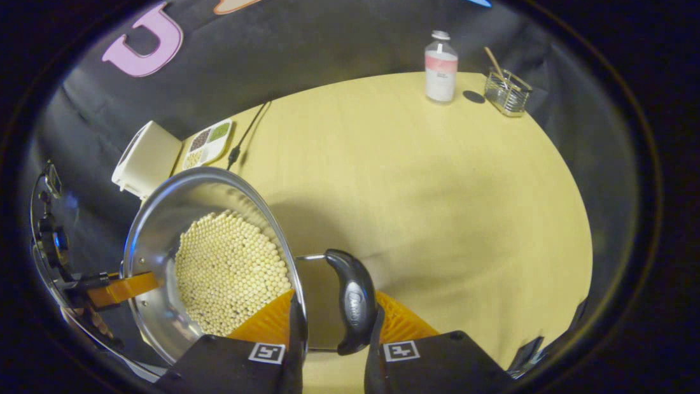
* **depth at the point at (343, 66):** 41 centimetres.
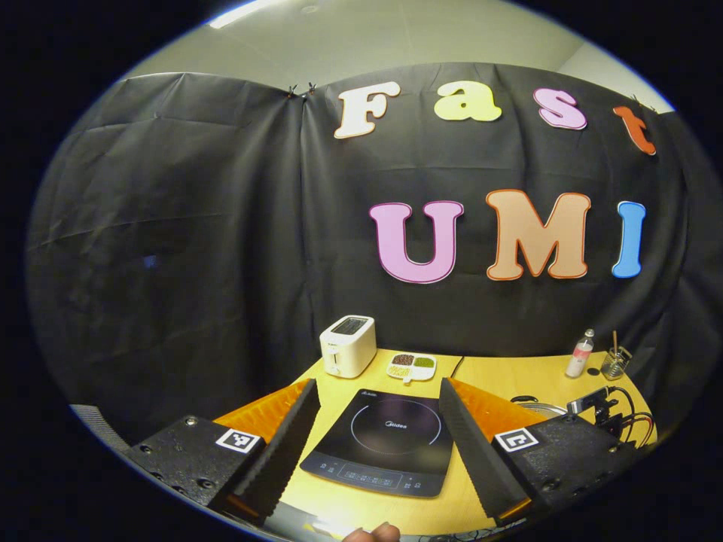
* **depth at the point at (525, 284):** 57 centimetres.
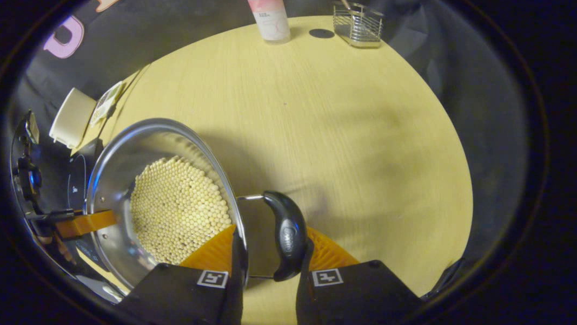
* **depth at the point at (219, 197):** 18 centimetres.
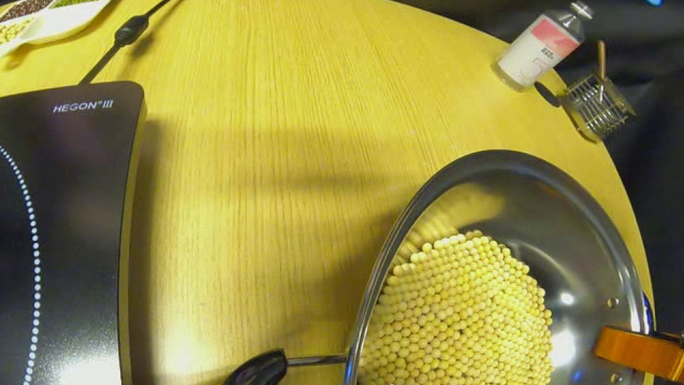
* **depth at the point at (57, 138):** 9 centimetres.
